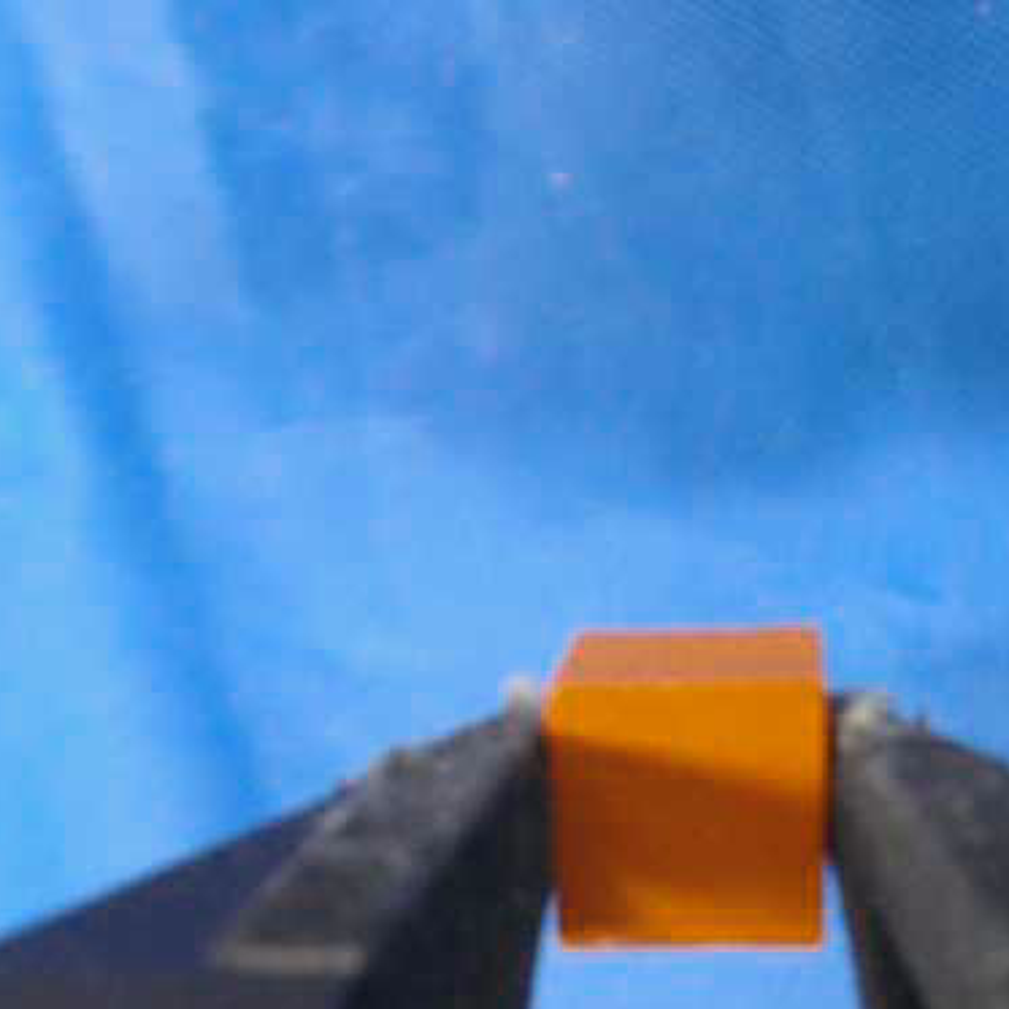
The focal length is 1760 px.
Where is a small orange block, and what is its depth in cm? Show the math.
Location: (688, 785)
Edge pixels: (687, 631), (687, 945)
Span in the image = 945 - 631 = 314 px
Real span ≈ 2.9 cm
Depth = focal length × real span / span in the image = 1760 × 2.9 / 314 = 16.3 cm
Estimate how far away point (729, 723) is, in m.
0.15
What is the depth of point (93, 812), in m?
0.24
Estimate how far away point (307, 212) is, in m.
0.23
